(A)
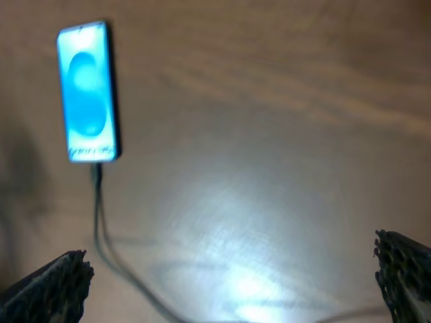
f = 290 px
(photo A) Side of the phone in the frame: left.
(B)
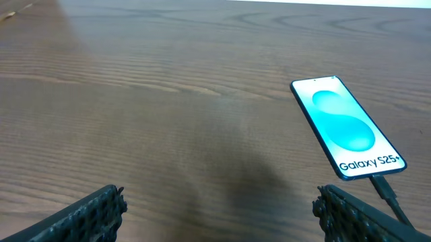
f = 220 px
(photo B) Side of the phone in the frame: right.
